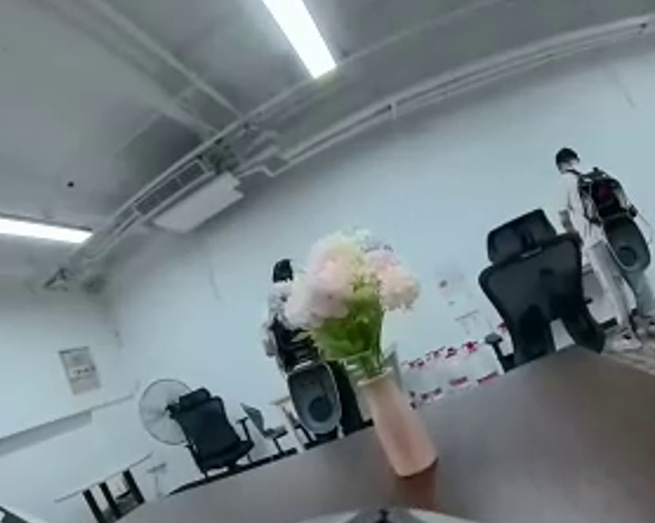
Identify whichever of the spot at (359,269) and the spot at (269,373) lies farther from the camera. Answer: The spot at (269,373) is further away.
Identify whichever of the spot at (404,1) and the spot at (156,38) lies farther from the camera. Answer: The spot at (404,1) is further away.
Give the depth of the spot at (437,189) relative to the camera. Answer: That's 3.26 m.
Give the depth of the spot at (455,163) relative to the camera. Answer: The camera is 3.24 m from the spot at (455,163).
